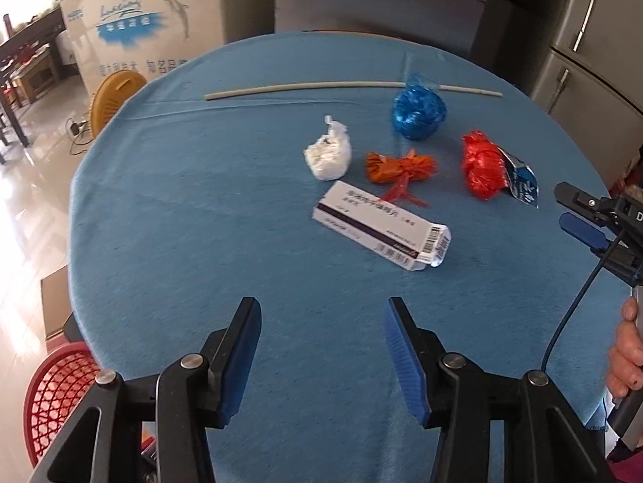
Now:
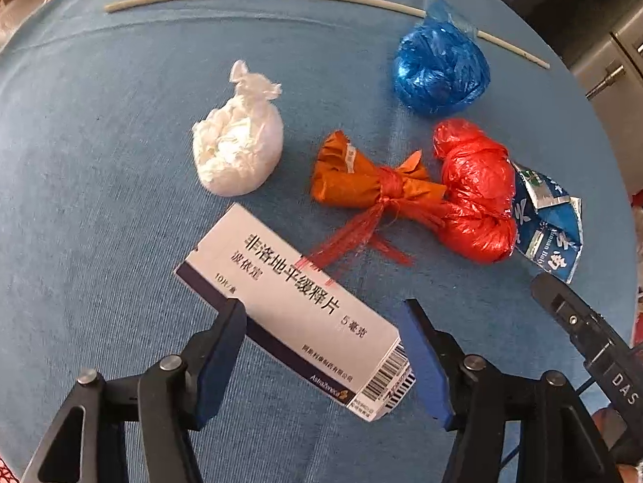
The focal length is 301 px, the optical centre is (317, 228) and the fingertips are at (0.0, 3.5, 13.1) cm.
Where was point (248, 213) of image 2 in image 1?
[342, 184]
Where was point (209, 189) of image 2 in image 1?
[320, 176]
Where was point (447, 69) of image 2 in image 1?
[420, 109]
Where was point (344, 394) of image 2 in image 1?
[413, 253]
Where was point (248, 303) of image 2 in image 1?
[356, 215]
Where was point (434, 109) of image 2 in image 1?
[419, 133]
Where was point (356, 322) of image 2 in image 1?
[409, 219]
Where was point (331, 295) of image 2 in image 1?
[393, 209]
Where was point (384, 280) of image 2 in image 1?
[416, 211]
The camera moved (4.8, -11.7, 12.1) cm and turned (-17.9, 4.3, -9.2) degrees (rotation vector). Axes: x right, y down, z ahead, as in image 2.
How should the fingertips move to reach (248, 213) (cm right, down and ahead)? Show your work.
In image 1: (342, 184)
Lens distortion: small
Without the rotation = (342, 184) rotated by (17.9, -4.3, 9.2) degrees = (336, 84)
Parallax in y = 84 − 213 = -129 px
Pixels from centre = 84 − 228 = -144 px
Depth = (focal length × move down − pixels from centre × move ahead) ÷ parallax = (301 × (-11.7) − (-144) × 12.1) ÷ (-129) = (-3521.7 − (-1742.4)) ÷ (-129) = -1779.3 ÷ (-129) = 13.8 cm
Right of the camera = (x − centre x) × depth ÷ focal length = (248 − 317) × 13.8 ÷ 301 = -3.2 cm
Down from the camera = (y − centre y) × depth ÷ focal length = (213 − 228) × 13.8 ÷ 301 = -0.7 cm
Offset = (right, down, depth) − fingertips = (-3.2, -0.7, 13.8) − (0.0, 3.5, 13.1) = (-3.2, -4.2, 0.7) cm
Would closing now pinch that exact spot? no
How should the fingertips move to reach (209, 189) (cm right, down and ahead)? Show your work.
In image 1: (320, 176)
Lens distortion: small
Without the rotation = (320, 176) rotated by (17.9, -4.3, 9.2) degrees = (314, 70)
Parallax in y = 70 − 189 = -119 px
Pixels from centre = 70 − 228 = -158 px
Depth = (focal length × move down − pixels from centre × move ahead) ÷ parallax = (301 × (-11.7) − (-158) × 12.1) ÷ (-119) = (-3521.7 − (-1911.8)) ÷ (-119) = -1609.9 ÷ (-119) = 13.5 cm
Right of the camera ≈ -5.1 cm
Down from the camera ≈ -1.8 cm
Offset = (right, down, depth) − fingertips = (-5.1, -1.8, 13.5) − (0.0, 3.5, 13.1) = (-5.1, -5.3, 0.4) cm
Would closing now pinch that exact spot? no
